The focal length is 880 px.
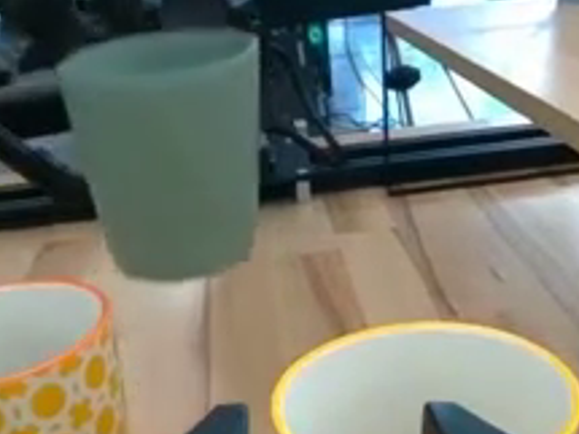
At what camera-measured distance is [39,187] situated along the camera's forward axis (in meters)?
0.745

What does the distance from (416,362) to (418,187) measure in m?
0.479

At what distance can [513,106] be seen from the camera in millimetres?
403

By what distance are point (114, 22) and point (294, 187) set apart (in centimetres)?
33.5

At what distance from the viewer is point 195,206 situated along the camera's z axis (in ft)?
1.303

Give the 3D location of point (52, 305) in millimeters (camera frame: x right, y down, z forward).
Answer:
(-91, 34, 331)

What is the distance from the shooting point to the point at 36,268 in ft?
2.151

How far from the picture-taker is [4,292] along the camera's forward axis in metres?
0.337

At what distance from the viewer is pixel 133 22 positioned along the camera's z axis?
1.440 feet

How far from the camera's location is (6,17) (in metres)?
0.414

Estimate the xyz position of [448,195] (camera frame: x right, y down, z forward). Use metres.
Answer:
(0.129, -0.016, 0.717)

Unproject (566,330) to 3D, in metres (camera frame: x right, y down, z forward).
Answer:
(0.156, 0.064, 0.489)

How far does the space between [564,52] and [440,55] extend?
0.081 m

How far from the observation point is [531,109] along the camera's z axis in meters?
0.381

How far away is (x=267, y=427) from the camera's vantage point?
426mm
